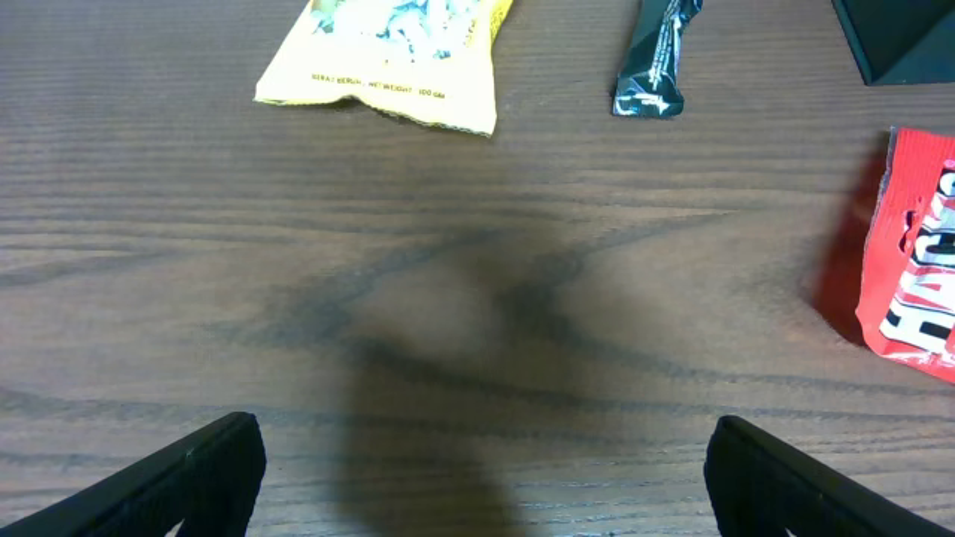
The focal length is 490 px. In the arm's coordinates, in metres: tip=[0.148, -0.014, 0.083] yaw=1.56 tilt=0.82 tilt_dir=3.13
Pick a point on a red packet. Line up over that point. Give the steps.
Red packet: pixel (906, 300)
Where the gripper would land: (478, 447)
Gap right in the image ≈ 0.165 m
Gap up in the image ≈ 0.054 m
Image right, in the arm's axes = (cos(yaw), sin(yaw)) = (cos(1.56), sin(1.56)) = (0.011, 1.000)
Image up, in the arm's axes = (-sin(yaw), cos(yaw)) = (-1.000, 0.011)
Move = gap right × image right + gap up × image up = 0.165 × (0.011, 1.000) + 0.054 × (-1.000, 0.011) = (-0.052, 0.166) m
New position = tip + move = (0.148, -0.014) + (-0.052, 0.166) = (0.096, 0.152) m
Length of the move = √((-0.052)² + 0.166²) = 0.174 m
Lined up before the move (within 0.02 m)? 0.174 ≥ 0.02, so no
